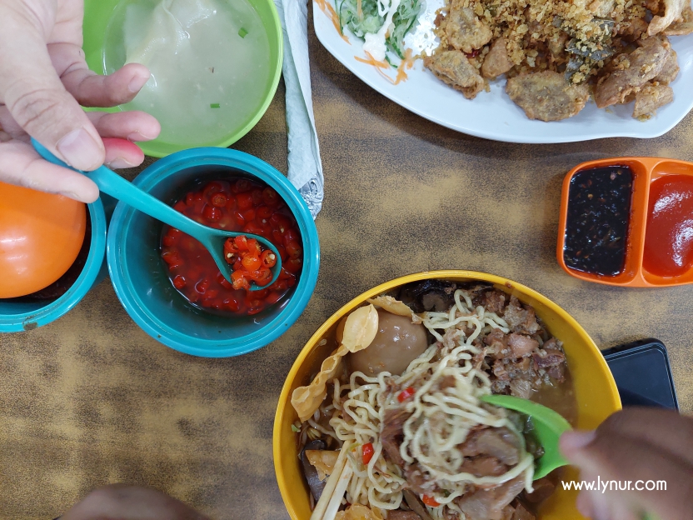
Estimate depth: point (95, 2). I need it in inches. 12.3 inches
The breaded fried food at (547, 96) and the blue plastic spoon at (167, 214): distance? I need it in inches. 8.8 inches
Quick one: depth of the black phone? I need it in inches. 12.5 inches
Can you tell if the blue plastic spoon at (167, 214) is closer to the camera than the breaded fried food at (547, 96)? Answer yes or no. Yes
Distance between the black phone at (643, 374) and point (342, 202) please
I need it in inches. 8.2 inches
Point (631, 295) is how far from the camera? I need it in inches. 13.0 inches
